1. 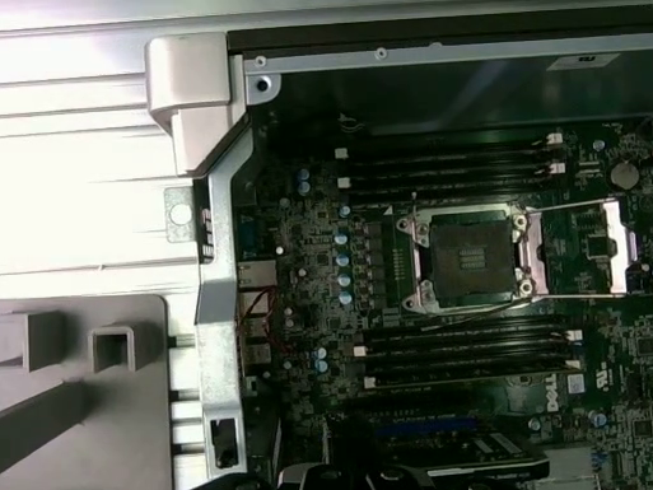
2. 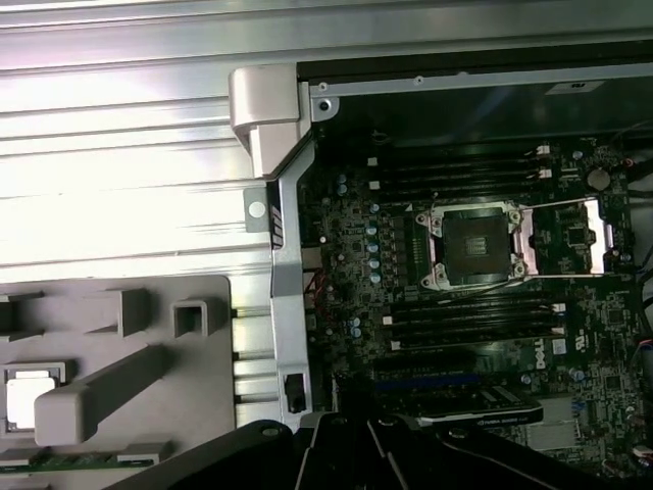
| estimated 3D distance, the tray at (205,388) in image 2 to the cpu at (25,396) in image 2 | 15 centimeters |
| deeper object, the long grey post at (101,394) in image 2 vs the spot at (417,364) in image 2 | the spot at (417,364) in image 2 |
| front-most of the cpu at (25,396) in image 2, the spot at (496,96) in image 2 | the spot at (496,96) in image 2 |
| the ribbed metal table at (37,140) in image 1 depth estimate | 37 centimeters |
